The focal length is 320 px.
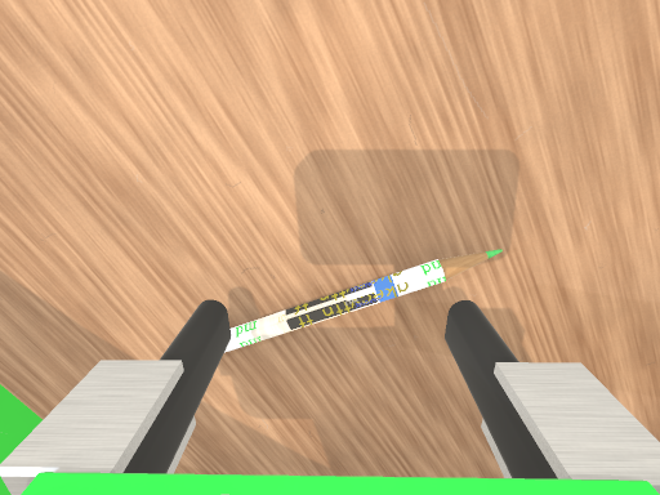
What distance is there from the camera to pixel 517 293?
0.135 metres

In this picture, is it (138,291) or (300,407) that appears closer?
(138,291)

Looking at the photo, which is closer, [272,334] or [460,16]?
[460,16]

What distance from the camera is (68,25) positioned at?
10.1cm

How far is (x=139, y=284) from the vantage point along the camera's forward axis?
0.443 ft

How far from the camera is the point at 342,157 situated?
11.5cm

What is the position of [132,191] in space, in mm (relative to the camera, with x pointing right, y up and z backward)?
(-74, 21, -120)

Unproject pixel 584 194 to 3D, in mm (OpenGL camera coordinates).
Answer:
(94, 20, -119)

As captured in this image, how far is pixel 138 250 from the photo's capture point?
12.9cm

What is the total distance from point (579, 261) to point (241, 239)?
0.444 ft

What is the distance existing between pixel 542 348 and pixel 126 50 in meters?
0.199

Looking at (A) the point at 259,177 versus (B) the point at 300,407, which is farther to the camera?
(B) the point at 300,407

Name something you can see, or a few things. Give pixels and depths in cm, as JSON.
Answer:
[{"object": "pencil", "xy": [355, 298], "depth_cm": 12.6}]

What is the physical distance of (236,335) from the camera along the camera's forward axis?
0.134 meters

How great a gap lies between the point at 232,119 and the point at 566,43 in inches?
4.34

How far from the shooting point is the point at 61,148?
115 millimetres

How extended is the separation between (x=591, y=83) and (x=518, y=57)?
26mm

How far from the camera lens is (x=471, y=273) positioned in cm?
13.2
